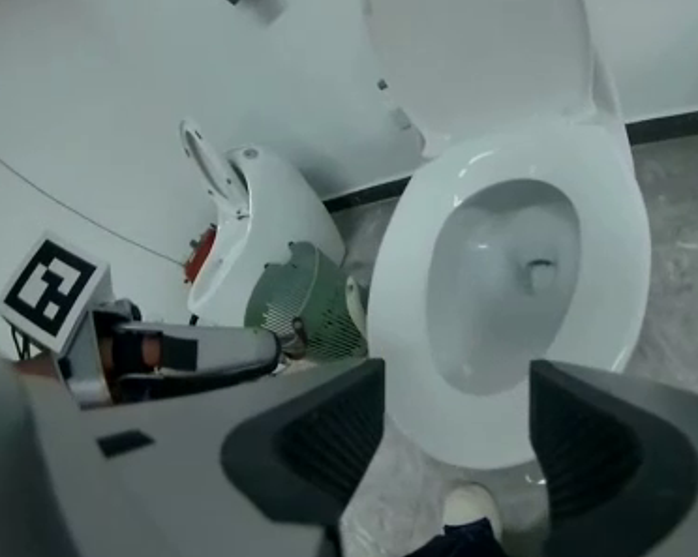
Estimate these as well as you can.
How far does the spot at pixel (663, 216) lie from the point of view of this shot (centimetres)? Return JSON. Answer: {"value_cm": 41.2}
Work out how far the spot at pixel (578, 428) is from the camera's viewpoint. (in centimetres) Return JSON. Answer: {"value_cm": 6.5}
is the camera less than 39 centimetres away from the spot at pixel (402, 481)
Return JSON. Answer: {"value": false}
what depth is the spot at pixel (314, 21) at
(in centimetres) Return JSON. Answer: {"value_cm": 70.0}
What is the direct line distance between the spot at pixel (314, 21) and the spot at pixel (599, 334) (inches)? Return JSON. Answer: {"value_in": 41.6}
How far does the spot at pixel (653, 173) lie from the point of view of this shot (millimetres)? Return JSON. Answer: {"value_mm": 455}
